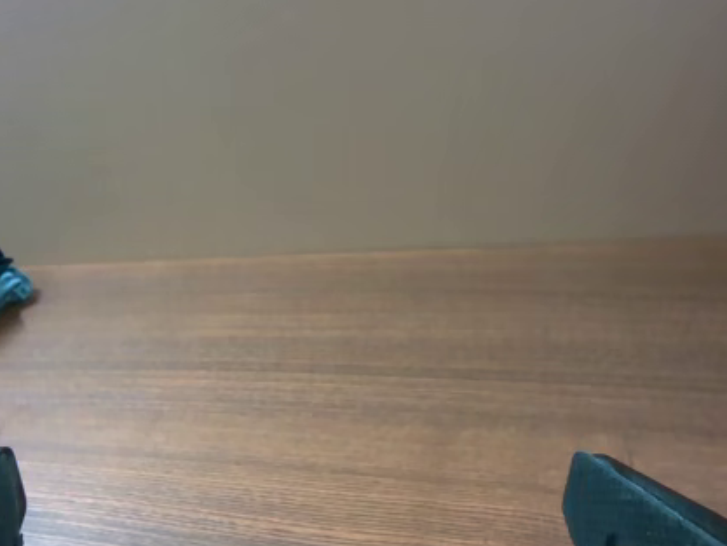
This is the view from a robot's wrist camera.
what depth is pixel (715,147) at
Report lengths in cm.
53.3
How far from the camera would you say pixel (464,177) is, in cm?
58.0
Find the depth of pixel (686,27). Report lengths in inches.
19.2
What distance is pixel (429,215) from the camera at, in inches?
23.9
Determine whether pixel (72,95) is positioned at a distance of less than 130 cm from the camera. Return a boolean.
true
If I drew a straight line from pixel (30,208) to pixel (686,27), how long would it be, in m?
0.729
